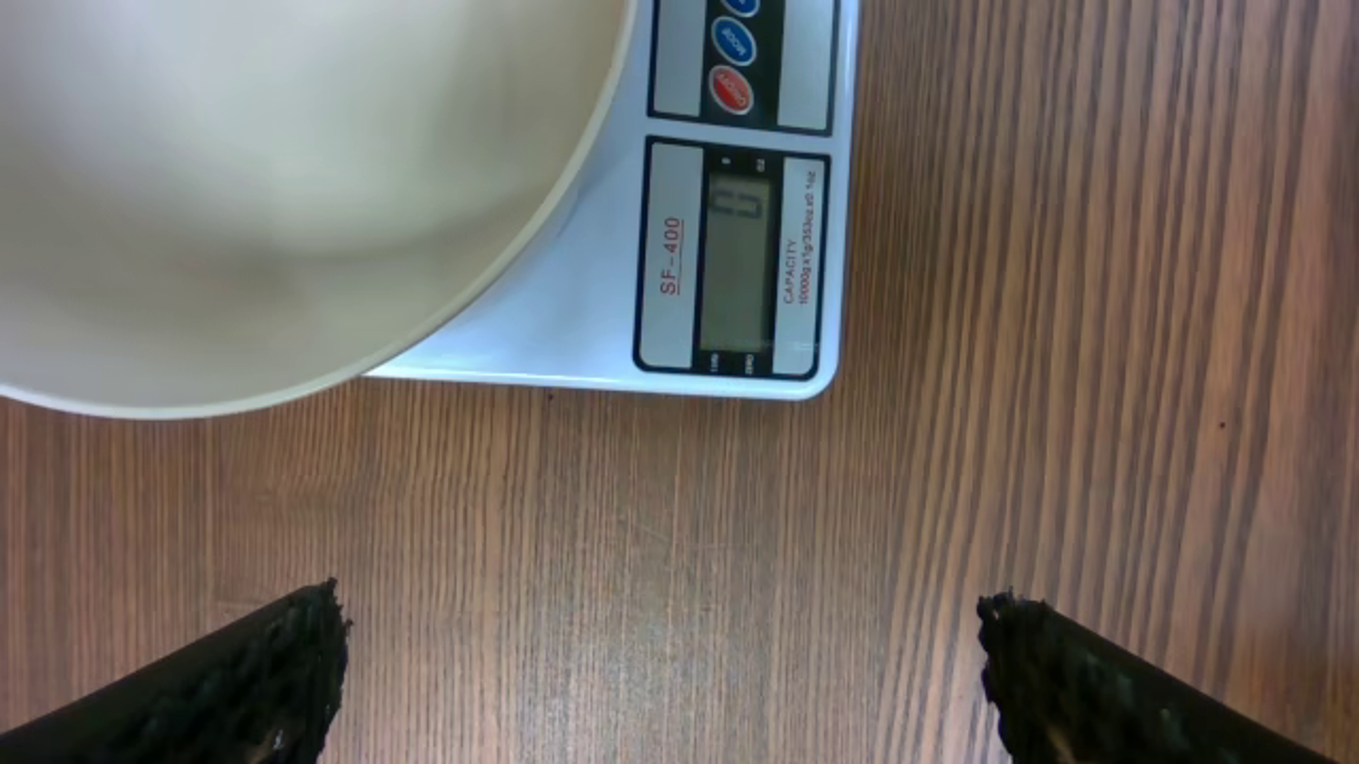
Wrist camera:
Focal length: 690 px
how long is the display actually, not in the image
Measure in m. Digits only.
0.052
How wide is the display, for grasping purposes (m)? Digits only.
0.019
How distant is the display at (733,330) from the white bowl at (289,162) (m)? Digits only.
0.127
